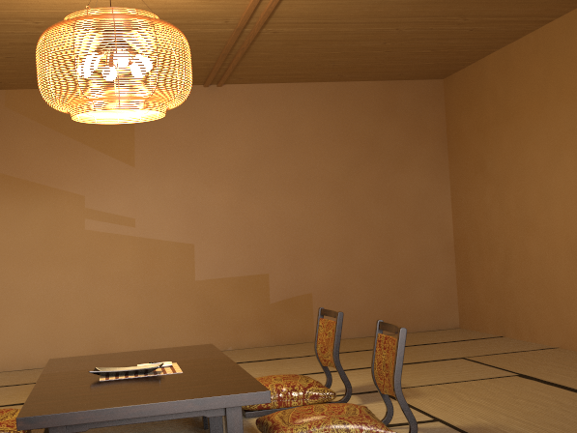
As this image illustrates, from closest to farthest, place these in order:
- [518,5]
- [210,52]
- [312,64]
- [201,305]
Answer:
[518,5]
[210,52]
[312,64]
[201,305]

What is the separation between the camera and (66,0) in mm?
5237

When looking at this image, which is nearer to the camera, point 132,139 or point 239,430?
point 239,430

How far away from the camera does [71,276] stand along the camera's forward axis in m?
7.78

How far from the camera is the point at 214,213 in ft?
26.5

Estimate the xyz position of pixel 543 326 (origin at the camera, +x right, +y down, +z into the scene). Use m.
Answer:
(2.07, 0.89, 6.85)

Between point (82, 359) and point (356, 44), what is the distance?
11.0ft

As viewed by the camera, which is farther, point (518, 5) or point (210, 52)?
point (210, 52)

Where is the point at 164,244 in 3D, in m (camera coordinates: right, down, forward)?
(-1.14, 0.26, 7.97)

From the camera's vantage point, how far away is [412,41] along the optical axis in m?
6.87

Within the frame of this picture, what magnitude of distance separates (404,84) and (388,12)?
2621mm

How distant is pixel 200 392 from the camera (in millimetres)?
3554

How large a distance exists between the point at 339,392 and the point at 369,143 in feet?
11.9

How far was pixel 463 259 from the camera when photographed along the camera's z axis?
27.4 feet

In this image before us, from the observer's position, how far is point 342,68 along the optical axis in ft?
25.4

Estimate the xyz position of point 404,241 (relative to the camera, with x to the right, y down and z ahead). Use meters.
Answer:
(1.15, 0.25, 8.46)

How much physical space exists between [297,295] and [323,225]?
72cm

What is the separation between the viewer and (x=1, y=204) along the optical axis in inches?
303

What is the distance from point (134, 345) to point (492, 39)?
4.13 meters

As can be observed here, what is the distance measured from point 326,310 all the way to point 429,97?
13.0ft

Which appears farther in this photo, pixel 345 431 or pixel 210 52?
pixel 210 52

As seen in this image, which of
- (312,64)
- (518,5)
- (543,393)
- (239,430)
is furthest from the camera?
(312,64)

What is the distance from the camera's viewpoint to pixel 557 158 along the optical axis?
653 centimetres
